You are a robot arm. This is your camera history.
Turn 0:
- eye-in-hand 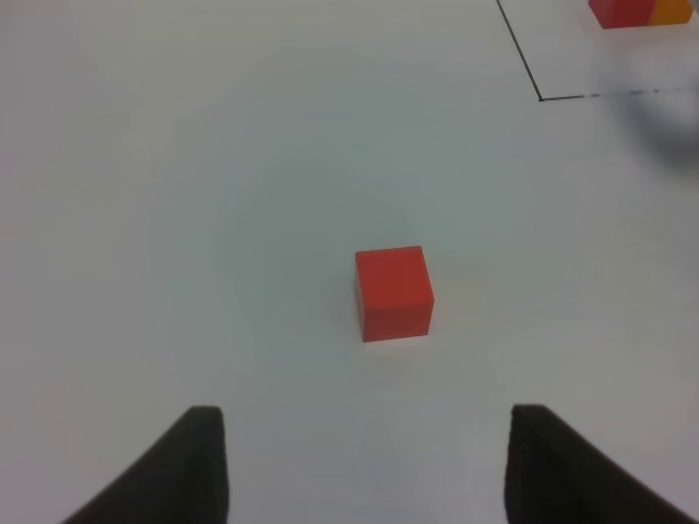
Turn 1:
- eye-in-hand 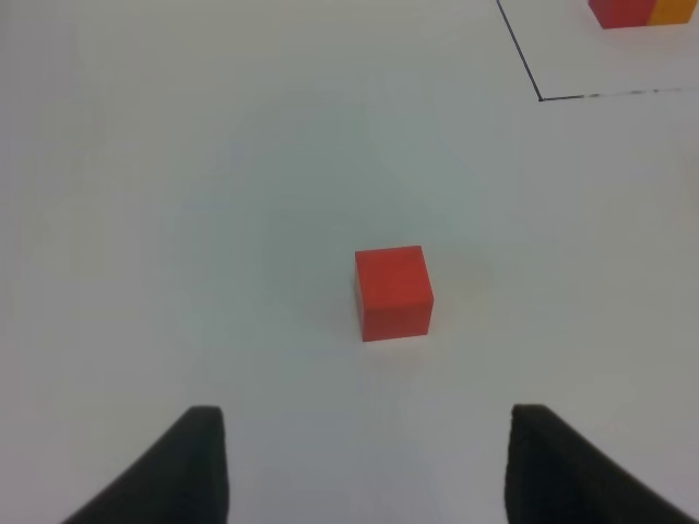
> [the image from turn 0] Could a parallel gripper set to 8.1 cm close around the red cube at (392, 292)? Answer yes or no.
Yes
